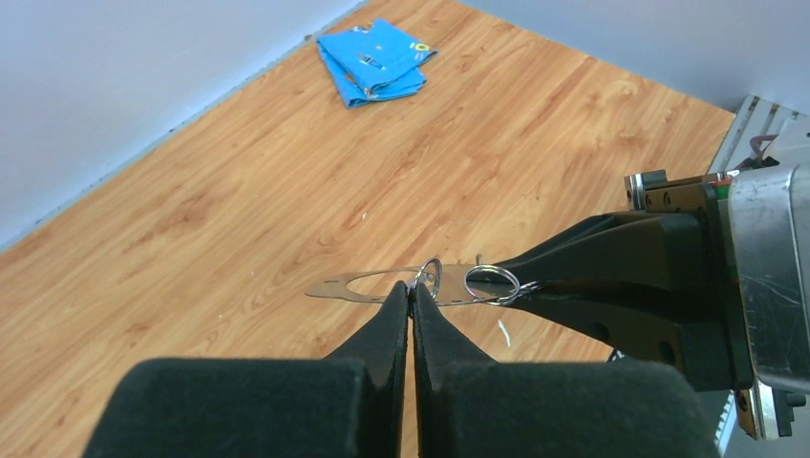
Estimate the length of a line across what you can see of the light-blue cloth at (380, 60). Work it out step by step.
Actual size: about 18.6 cm
Opposite edges: (332, 75), (428, 46)
Apparent size = sqrt((428 - 332)^2 + (75 - 46)^2) = 100 px
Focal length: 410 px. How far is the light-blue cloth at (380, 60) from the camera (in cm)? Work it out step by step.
Distance = focal length * actual size / apparent size = 410 * 18.6 / 100 = 76.3 cm
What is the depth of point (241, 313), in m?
0.504
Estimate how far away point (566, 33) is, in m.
0.808
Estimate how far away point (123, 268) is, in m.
0.537
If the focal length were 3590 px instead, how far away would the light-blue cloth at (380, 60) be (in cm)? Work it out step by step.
Distance = focal length * actual size / apparent size = 3590 * 18.6 / 100 = 667.7 cm
